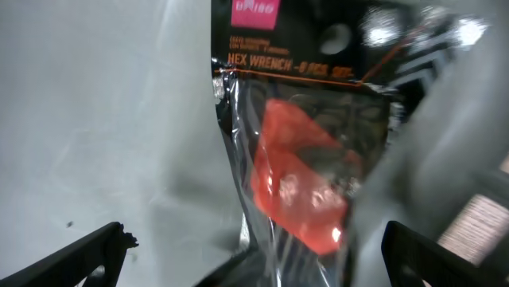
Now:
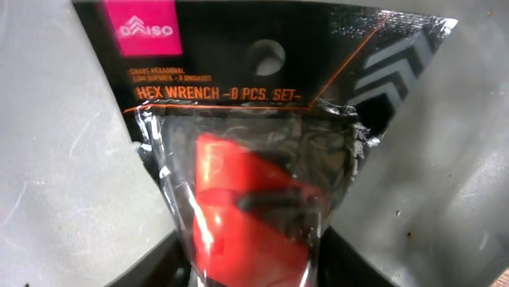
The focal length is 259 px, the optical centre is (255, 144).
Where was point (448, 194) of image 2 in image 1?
[433, 140]
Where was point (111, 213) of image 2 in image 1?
[143, 158]
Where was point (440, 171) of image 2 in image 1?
[425, 119]
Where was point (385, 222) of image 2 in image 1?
[378, 166]
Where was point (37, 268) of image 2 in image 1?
[80, 207]
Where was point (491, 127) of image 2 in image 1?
[468, 79]
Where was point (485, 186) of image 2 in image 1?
[463, 131]
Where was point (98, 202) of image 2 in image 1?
[132, 148]
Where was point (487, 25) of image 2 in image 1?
out of view
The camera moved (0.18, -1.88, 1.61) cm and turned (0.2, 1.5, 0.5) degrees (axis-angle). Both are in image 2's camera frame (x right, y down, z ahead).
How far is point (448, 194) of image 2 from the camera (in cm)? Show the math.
Match in image 1: (433, 140)
Lens distortion: small
With the camera's turn undone = (433, 140) rotated by (-0.2, -1.5, -0.5) degrees = (423, 139)
Disparity in y = 139 - 194 = -55 px
Pixels from centre = 139 - 144 = -5 px
Depth = (focal length * move down - pixels from centre * move ahead) / disparity = (259 * (-1.88) - (-5) * 1.61) / (-55) = (-486.92 - (-8.05)) / (-55) = -478.87 / (-55) = 8.7 cm
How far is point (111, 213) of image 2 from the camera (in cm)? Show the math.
Match in image 1: (143, 158)
Lens distortion: small
With the camera's turn undone = (143, 158) rotated by (-0.2, -1.5, -0.5) degrees = (135, 160)
Disparity in y = 160 - 213 = -53 px
Pixels from centre = 160 - 144 = 16 px
Depth = (focal length * move down - pixels from centre * move ahead) / disparity = (259 * (-1.88) - 16 * 1.61) / (-53) = (-486.92 - 25.76) / (-53) = -512.68 / (-53) = 9.7 cm
